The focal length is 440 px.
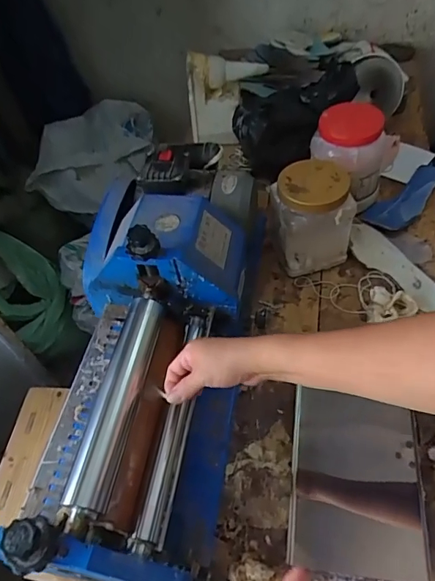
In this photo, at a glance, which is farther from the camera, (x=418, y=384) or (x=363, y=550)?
(x=363, y=550)

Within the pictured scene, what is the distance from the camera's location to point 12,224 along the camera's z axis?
1.541m

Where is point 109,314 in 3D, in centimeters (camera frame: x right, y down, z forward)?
(-16.4, 3.6, 66.9)

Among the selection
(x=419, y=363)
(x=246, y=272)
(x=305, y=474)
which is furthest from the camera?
(x=305, y=474)

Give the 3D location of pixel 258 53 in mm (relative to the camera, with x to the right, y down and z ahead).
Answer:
(120, -697, 1304)

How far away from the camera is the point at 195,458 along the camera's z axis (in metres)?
0.633

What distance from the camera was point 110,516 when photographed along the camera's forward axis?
1.578ft

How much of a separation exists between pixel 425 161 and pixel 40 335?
1.215 m

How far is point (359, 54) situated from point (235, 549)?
1.244 m

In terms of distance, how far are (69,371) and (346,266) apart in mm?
1016

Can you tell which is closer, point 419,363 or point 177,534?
point 419,363

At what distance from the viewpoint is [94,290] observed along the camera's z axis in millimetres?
659

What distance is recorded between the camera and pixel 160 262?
1.899 feet

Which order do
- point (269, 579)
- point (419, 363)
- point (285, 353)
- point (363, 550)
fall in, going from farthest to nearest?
point (363, 550), point (269, 579), point (285, 353), point (419, 363)

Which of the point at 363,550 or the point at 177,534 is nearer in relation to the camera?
the point at 177,534

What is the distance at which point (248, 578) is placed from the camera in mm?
535

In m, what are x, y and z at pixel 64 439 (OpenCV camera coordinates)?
(-0.192, 0.187, 0.556)

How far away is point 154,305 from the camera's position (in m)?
0.581

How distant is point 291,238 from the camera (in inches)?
30.40

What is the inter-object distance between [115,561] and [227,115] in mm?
918

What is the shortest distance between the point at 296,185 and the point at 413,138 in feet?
1.810

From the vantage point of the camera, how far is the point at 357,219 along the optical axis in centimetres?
88.4

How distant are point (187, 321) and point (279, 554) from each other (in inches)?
12.97
